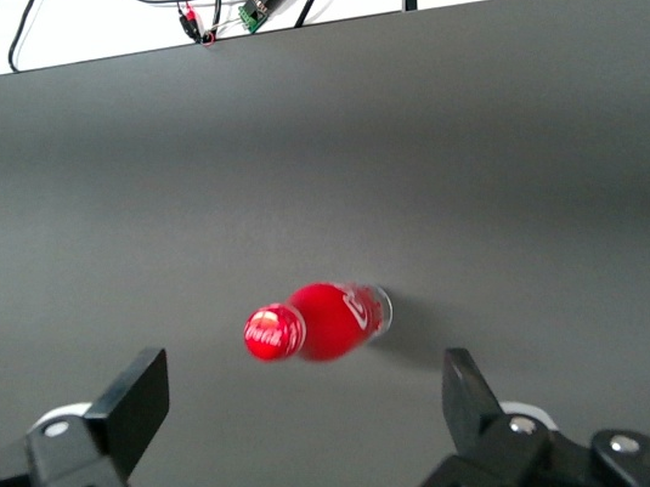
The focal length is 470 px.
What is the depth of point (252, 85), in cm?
47.8
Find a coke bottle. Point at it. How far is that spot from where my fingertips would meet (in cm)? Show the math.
Where the fingertips would meet: at (300, 357), depth ≈ 15.5 cm
Coke bottle: at (326, 320), depth ≈ 27.2 cm
Ahead = object depth - fingertip depth = 27.2 - 15.5 = 11.7 cm
Right of the fingertips ≈ 0.8 cm
Down from the fingertips ≈ 1.9 cm
Straight-line distance = √(ahead² + right² + down²) = √(11.7² + 0.8² + 1.9²) = 11.9 cm
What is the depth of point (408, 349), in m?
0.389
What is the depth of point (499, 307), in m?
0.372
